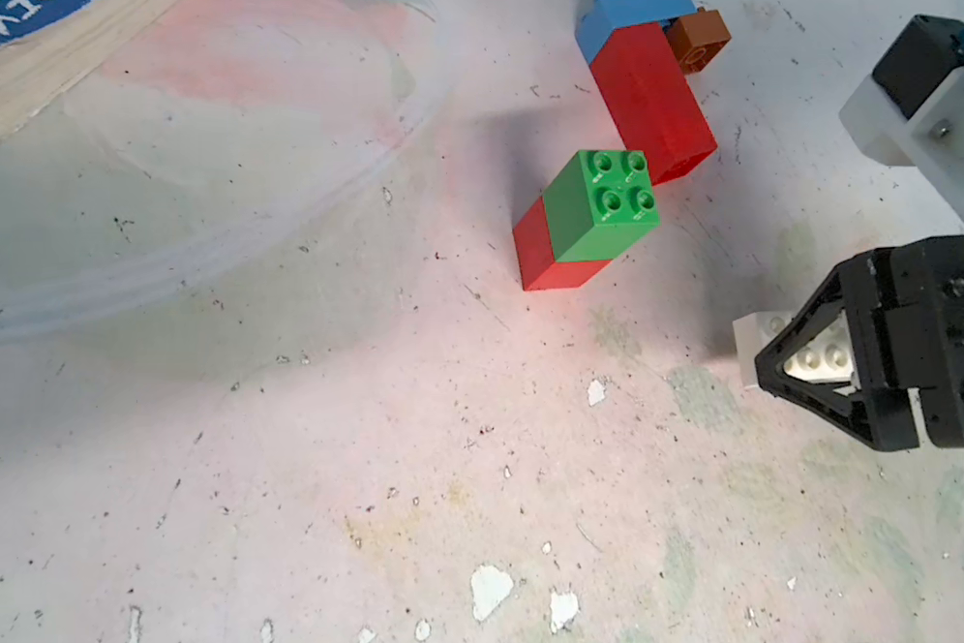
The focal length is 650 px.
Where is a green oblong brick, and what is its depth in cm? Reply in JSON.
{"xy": [599, 196], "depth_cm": 26.2}
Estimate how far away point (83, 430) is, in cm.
24.4
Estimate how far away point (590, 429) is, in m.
0.32
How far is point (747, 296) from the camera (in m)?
0.37
